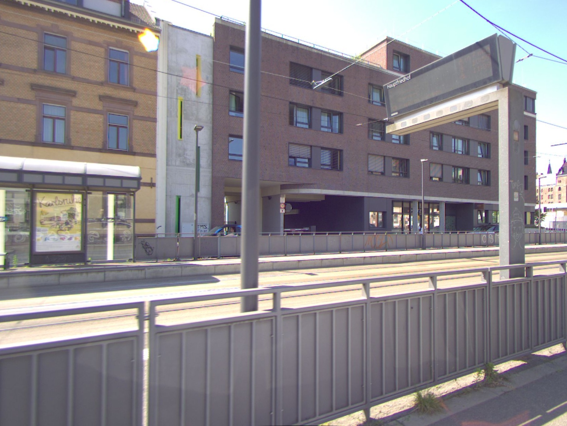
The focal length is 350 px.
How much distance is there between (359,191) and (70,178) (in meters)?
22.6

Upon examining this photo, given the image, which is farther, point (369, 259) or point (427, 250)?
point (427, 250)

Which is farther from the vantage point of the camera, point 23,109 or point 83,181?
point 23,109

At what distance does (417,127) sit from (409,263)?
9.45m

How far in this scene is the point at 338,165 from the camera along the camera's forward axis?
28.3 meters

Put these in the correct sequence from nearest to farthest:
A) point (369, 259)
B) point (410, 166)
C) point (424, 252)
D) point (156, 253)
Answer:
point (156, 253) → point (369, 259) → point (424, 252) → point (410, 166)

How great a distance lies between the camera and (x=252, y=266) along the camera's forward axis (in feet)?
38.3

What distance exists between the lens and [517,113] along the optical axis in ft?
11.9

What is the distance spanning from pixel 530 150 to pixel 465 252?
3370cm

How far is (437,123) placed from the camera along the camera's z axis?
177 inches

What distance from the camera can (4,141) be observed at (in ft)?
60.8

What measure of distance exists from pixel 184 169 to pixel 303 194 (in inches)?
530

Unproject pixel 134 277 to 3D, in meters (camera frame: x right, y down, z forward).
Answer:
(-4.15, 1.73, 10.02)

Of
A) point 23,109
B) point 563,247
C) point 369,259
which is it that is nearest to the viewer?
point 369,259

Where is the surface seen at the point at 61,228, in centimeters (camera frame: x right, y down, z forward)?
(-682, 45, 1120)

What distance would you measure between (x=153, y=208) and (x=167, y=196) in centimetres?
112

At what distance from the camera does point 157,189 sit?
71.4 ft

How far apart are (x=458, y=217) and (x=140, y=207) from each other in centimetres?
3188

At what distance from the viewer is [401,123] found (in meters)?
4.63

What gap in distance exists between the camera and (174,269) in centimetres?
1057

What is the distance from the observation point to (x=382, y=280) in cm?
954

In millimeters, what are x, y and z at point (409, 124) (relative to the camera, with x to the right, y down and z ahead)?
(1674, -1132, 4553)

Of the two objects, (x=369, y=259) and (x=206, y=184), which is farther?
(x=206, y=184)
